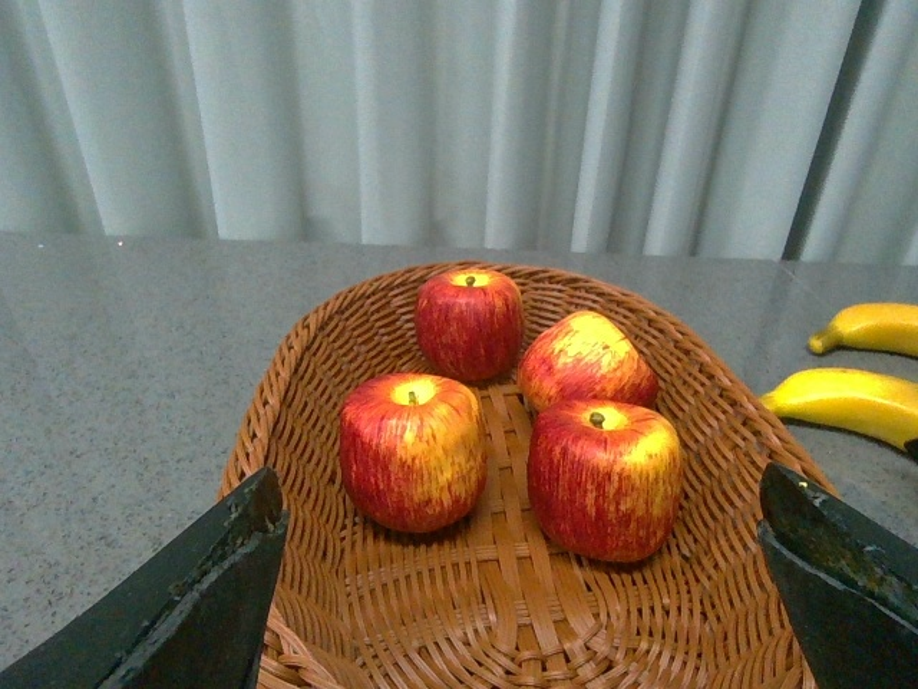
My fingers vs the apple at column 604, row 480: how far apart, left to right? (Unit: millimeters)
Around 48 millimeters to the right.
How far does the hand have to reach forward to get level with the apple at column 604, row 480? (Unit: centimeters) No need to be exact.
Around 9 centimeters forward.
